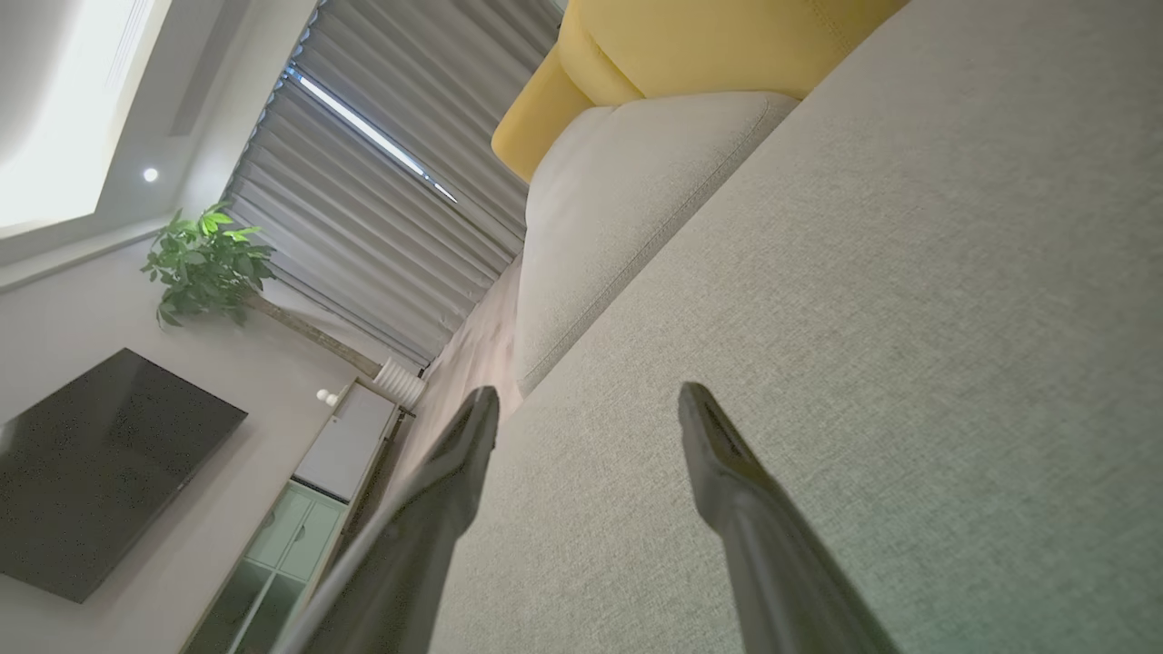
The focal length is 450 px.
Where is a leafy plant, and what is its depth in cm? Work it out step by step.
Location: (206, 264)
Opposite edges: (208, 209), (208, 313)
Size in pixels = 313 - 209 = 104 px
True size ≈ 67.8 cm
Depth = focal length × true size / size in pixels = 450 × 67.8 / 104 = 293.4 cm
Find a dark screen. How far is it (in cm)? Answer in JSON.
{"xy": [101, 462], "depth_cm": 189.3}
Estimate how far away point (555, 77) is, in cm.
237.9
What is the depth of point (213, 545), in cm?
209.3
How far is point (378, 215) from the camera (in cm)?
351.4
